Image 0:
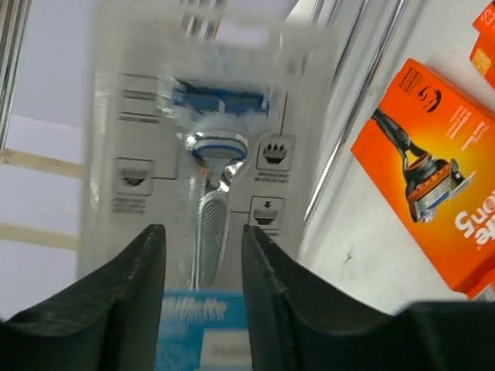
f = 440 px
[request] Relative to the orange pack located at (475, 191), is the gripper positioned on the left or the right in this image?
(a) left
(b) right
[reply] a
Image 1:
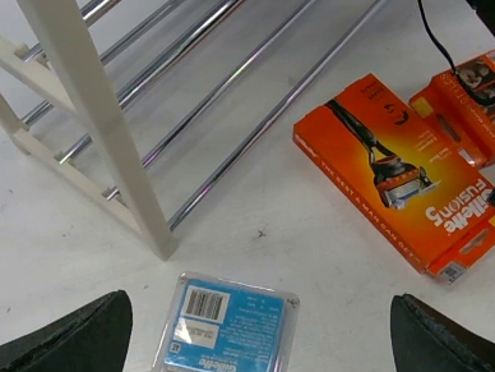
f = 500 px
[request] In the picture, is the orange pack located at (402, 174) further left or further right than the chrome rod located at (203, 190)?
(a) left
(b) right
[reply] b
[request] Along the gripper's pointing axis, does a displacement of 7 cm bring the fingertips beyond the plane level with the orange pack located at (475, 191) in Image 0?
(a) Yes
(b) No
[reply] b
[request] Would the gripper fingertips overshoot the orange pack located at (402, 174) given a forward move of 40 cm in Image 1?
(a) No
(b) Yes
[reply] b
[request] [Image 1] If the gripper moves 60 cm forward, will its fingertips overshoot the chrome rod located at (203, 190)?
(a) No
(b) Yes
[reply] b
